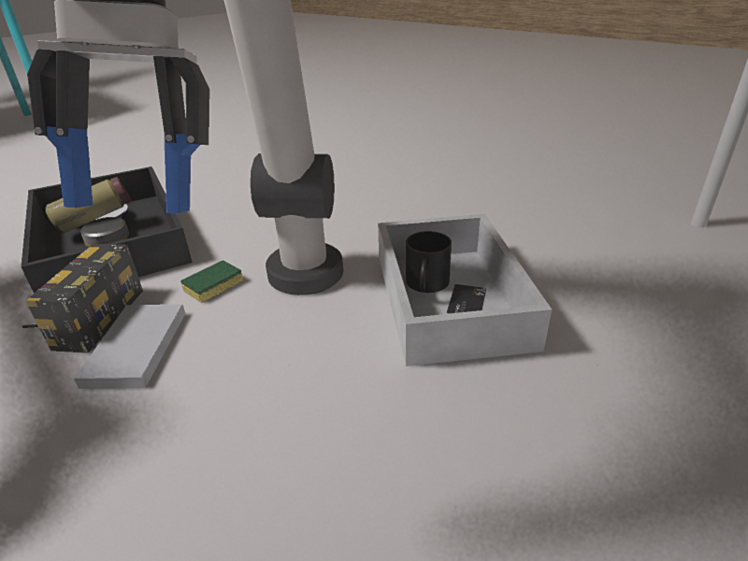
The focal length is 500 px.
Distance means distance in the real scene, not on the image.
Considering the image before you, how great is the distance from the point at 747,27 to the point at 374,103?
207.2cm

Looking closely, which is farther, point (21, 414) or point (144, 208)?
point (144, 208)

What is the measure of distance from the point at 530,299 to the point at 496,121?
1126 mm

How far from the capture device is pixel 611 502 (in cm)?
52.3

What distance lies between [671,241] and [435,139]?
0.77 meters

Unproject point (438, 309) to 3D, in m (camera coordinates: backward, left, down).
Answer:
(-0.807, -0.103, 0.047)

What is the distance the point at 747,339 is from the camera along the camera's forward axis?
0.73m

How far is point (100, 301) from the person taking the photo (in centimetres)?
77.3

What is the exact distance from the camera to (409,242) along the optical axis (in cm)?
85.5

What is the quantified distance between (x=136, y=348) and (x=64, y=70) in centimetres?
47.8

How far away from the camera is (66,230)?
3.364 feet

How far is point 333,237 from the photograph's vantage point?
102.9 cm

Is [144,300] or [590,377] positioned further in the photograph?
[144,300]

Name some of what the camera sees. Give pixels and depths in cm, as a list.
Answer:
- card (467, 299): 82.6 cm
- box (131, 348): 72.6 cm

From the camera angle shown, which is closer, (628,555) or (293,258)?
(628,555)

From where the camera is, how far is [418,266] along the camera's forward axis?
0.82m

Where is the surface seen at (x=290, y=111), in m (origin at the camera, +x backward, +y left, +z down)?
(-0.693, 0.116, -0.233)

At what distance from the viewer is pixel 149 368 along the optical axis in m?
0.70
